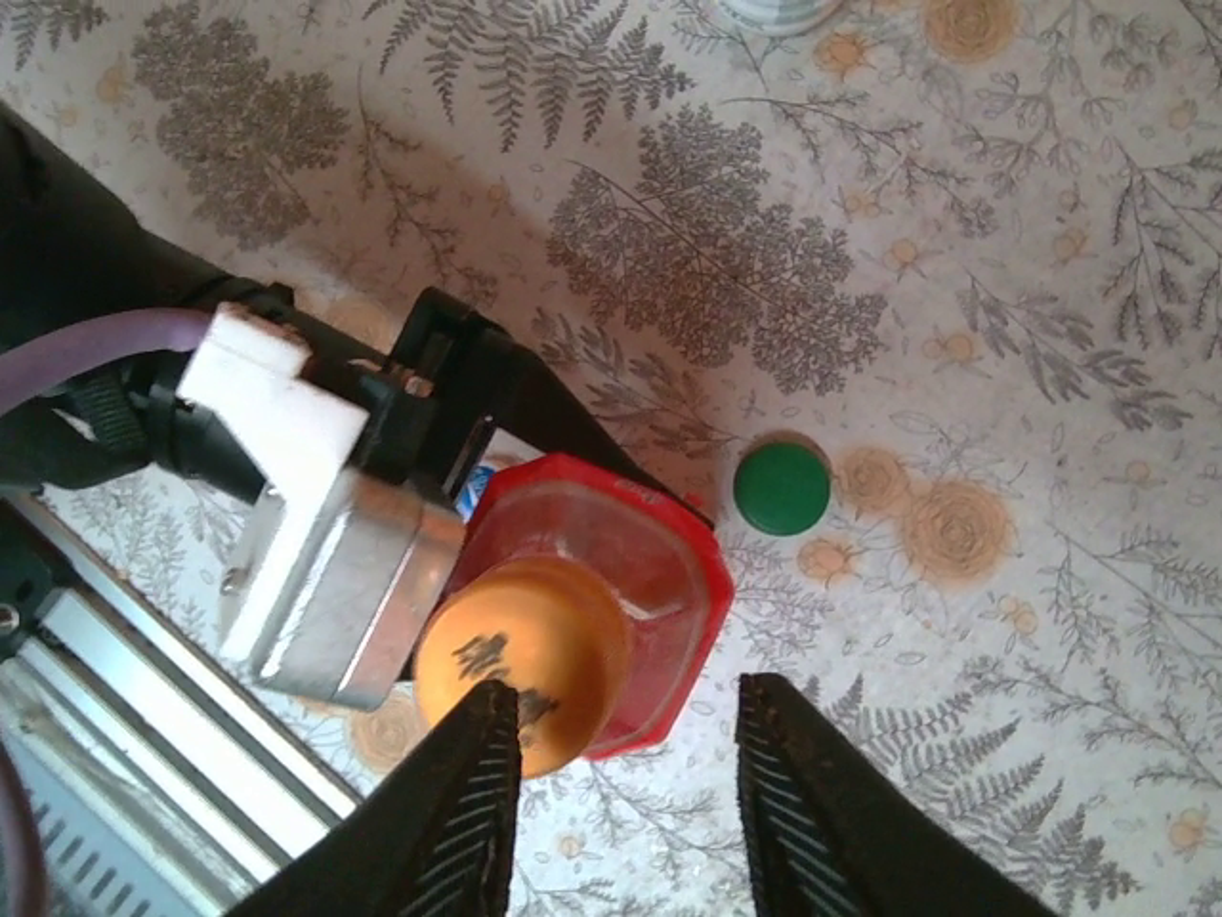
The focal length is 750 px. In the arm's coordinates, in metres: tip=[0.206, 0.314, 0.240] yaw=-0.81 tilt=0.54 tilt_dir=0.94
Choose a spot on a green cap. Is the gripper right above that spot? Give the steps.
Green cap: pixel (783, 488)
Going straight down, the gripper lands at: (681, 569)
Gap right in the image ≈ 0.044 m
Gap up in the image ≈ 0.034 m
Image right, in the arm's axes = (cos(yaw), sin(yaw)) = (cos(-0.81), sin(-0.81)) = (0.689, -0.724)
Image up, in the arm's axes = (-sin(yaw), cos(yaw)) = (0.724, 0.689)
Move = gap right × image right + gap up × image up = 0.044 × (0.689, -0.724) + 0.034 × (0.724, 0.689) = (0.055, -0.008) m
New position = tip + move = (0.206, 0.314) + (0.055, -0.008) = (0.261, 0.306) m
Distance to move = √(0.055² + (-0.008)²) = 0.056 m
Lined up (within 0.02 m)? 0.056 ≥ 0.02, so no
